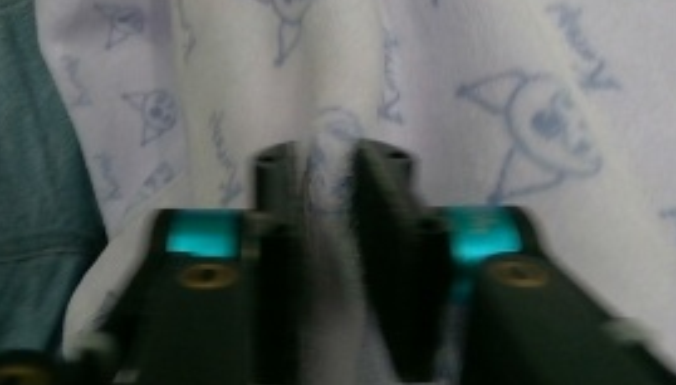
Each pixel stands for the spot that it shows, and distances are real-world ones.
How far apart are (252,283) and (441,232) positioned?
2.8cm

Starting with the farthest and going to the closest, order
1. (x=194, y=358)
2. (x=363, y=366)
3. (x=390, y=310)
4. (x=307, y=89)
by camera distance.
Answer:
(x=307, y=89), (x=363, y=366), (x=390, y=310), (x=194, y=358)

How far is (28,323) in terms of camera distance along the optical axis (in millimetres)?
213

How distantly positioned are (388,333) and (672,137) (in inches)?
4.61

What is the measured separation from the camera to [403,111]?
0.490 feet

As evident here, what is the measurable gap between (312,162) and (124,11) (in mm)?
133

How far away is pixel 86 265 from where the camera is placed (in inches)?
9.64

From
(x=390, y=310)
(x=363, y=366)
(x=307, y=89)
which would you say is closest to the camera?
(x=390, y=310)

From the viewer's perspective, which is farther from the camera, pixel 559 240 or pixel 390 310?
pixel 559 240

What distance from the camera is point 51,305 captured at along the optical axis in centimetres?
22.4

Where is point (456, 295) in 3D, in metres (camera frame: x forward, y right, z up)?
(0.083, 0.017, -0.015)

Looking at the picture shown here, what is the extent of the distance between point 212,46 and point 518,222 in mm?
113

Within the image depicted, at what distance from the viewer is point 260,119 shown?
15.2 cm

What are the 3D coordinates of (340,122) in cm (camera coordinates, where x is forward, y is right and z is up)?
(13.3, 0.0, 1.7)

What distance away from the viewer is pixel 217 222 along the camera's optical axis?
8.5 centimetres

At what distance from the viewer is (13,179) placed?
0.778 ft

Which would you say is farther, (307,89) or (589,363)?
(307,89)

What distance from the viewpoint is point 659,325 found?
11.7 cm

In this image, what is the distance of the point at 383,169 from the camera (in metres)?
0.10

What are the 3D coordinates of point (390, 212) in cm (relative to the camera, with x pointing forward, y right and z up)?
(8.7, 0.8, -0.3)

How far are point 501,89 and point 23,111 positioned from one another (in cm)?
22.1
